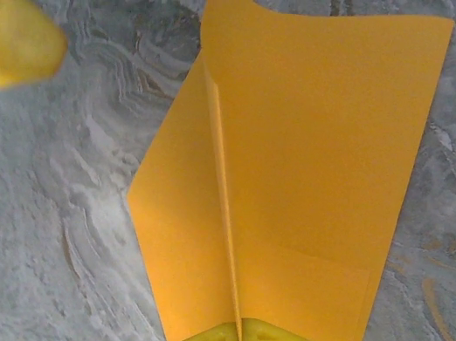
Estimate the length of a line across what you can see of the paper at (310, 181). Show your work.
Physical size ~ 9.8 cm
Opposite edges: (156, 137), (399, 207)
Size in the image = sqrt((399 - 156)**2 + (207 - 137)**2) = 253 px
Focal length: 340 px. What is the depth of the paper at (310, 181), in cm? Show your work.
Distance = focal length * physical size / size in the image = 340 * 9.8 / 253 = 13.2 cm
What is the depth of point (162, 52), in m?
0.161
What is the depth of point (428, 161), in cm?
11.2
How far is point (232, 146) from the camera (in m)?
0.132
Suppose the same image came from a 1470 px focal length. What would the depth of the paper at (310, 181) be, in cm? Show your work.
Distance = focal length * physical size / size in the image = 1470 * 9.8 / 253 = 56.9 cm
